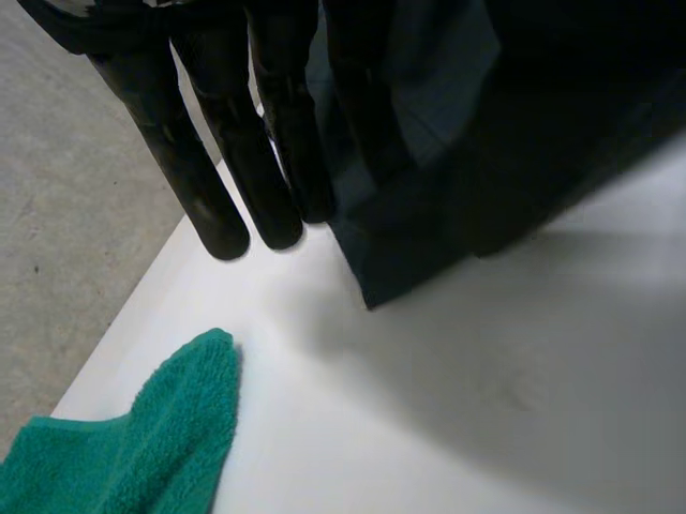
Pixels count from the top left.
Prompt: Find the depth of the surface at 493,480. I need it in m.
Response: About 0.098 metres.

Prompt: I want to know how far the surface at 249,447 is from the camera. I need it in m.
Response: About 0.166 metres.

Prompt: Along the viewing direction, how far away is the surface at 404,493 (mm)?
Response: About 111 millimetres.

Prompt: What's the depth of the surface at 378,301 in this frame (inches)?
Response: About 6.3 inches.

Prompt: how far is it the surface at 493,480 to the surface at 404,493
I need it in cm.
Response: About 2.5 centimetres.

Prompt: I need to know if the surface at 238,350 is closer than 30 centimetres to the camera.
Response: Yep.

